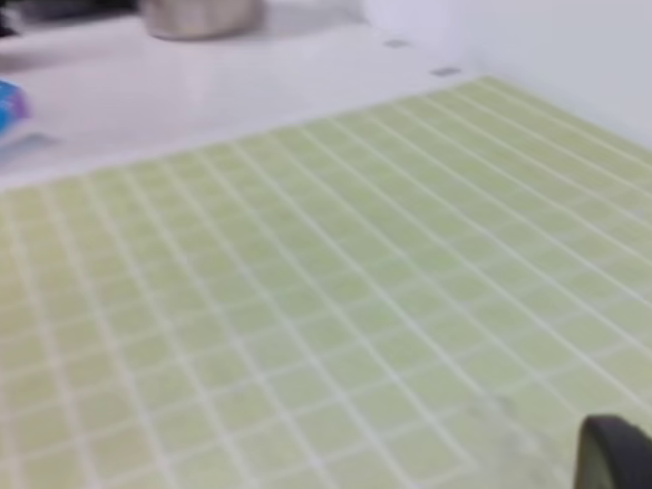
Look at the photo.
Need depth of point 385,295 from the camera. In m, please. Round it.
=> 0.65 m.
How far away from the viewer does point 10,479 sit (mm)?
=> 507 mm.
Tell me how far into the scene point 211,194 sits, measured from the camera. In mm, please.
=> 829 mm.
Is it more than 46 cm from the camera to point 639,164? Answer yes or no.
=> Yes.
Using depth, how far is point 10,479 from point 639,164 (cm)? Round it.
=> 61 cm.
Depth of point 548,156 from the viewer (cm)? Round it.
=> 85 cm.
